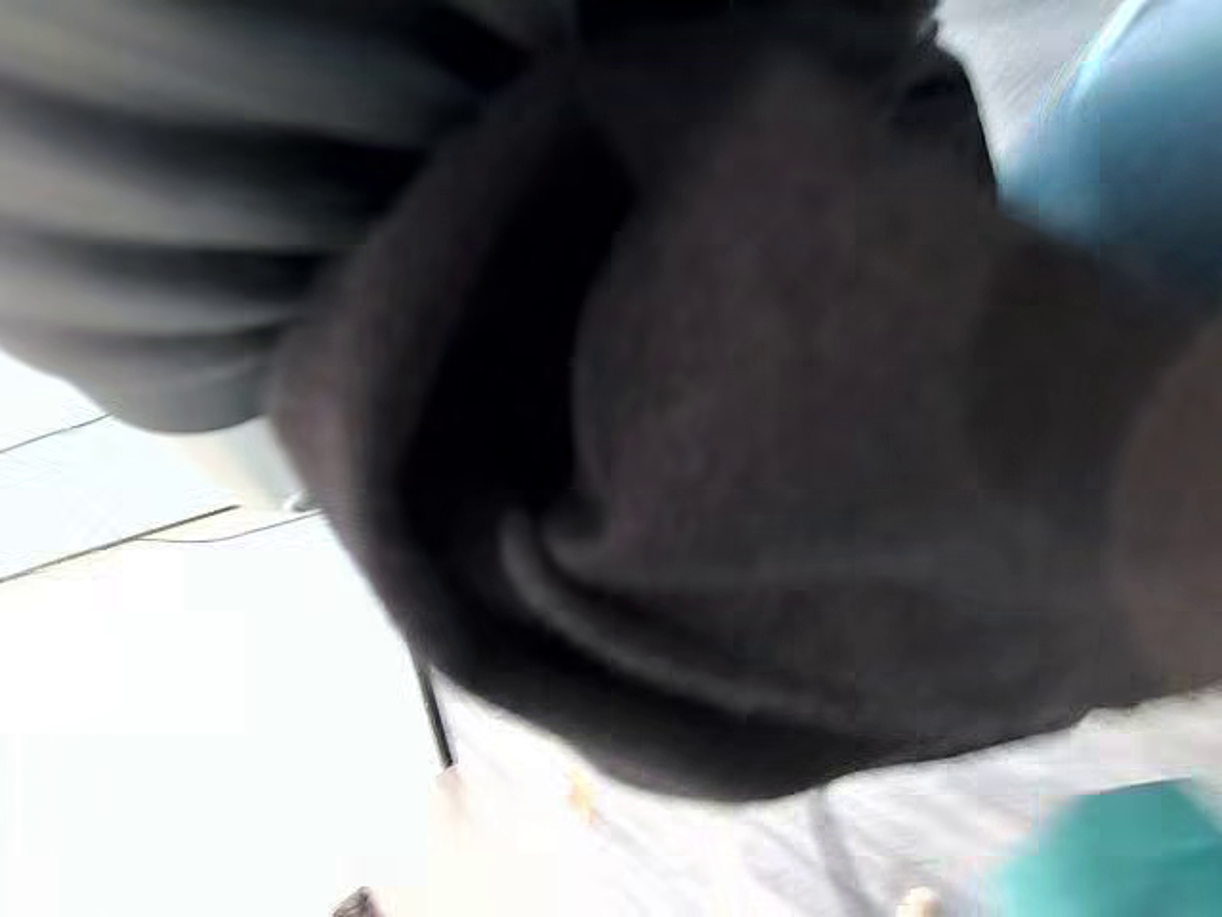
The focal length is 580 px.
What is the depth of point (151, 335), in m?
0.073
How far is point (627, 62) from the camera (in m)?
0.063
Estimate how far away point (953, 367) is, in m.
0.077
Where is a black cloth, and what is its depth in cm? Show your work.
Pixel: (736, 449)
Edge pixels: (321, 502), (1165, 307)
Size in pixels = √((1165 − 321)² + (502 − 307)²) = 866 px
Real size ≈ 11.3 cm
Depth = focal length × real size ÷ size in pixels = 580 × 11.3 ÷ 866 = 7.6 cm
